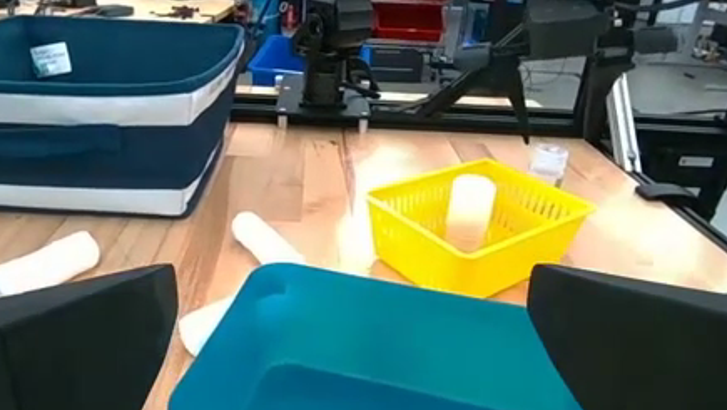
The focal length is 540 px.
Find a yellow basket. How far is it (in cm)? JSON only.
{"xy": [423, 253], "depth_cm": 38.0}
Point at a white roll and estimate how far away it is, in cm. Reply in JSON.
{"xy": [40, 270], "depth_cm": 38.2}
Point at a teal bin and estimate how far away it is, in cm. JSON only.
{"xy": [370, 387], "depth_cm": 31.3}
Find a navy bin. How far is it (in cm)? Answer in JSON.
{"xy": [96, 138], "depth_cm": 41.8}
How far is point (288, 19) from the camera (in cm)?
385.0
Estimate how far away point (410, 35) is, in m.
3.922
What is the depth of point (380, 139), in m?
0.691
